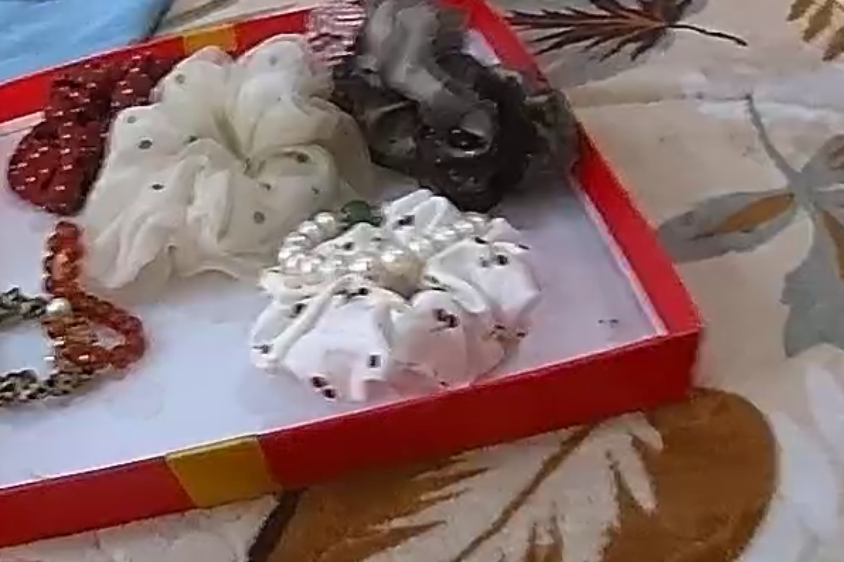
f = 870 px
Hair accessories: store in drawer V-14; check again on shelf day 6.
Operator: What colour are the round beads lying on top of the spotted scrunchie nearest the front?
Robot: They are mostly pearly white.
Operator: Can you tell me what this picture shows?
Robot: It shows several fabric scrunchies and some beaded jewellery laid out in a shallow box.
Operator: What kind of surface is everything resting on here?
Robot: It is resting on a soft-looking fabric with a leaf pattern.
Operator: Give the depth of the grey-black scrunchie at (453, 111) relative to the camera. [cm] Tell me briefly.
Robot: 28.0 centimetres.
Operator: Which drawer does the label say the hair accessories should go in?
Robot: Drawer V-14
